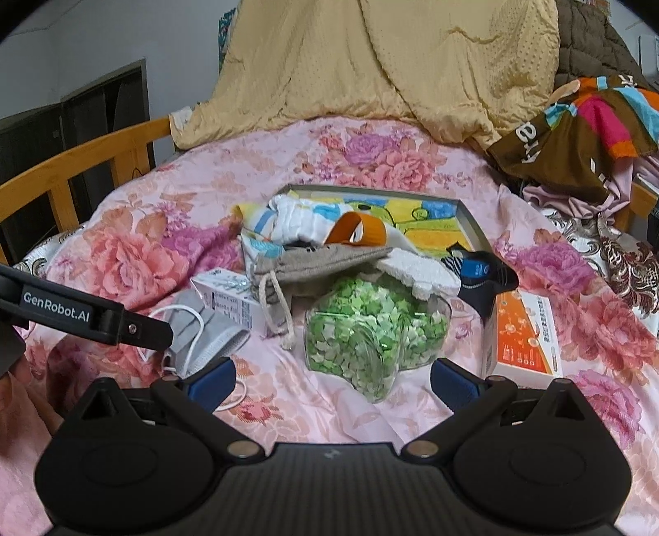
**what depth is point (x=302, y=267) at
A. 16.9 inches B. 24.7 inches C. 8.0 inches D. 11.6 inches**
D.

**Does point (x=220, y=257) fall at a range of less than 7 inches from the camera?
A. No B. Yes**
A.

**Please give distance of point (x=413, y=49) from point (x=481, y=58).
A. 9.1 inches B. 16.8 inches**
A.

**For this image, determine the depth of point (x=481, y=58).
A. 57.3 inches B. 28.0 inches**
B.

**Identify whichever of point (x=293, y=58) and point (x=185, y=61) lies farther from the camera.
A. point (x=293, y=58) B. point (x=185, y=61)**
B.

**What depth would a depth sensor at the camera report for point (x=245, y=399)?
A. 4.7 inches B. 2.3 inches C. 9.4 inches**
C.

**In three-dimensional space, how far apart are point (x=245, y=399) and point (x=185, y=61)?
A. 275.8 inches B. 62.6 inches C. 578.8 inches D. 131.4 inches**
B.

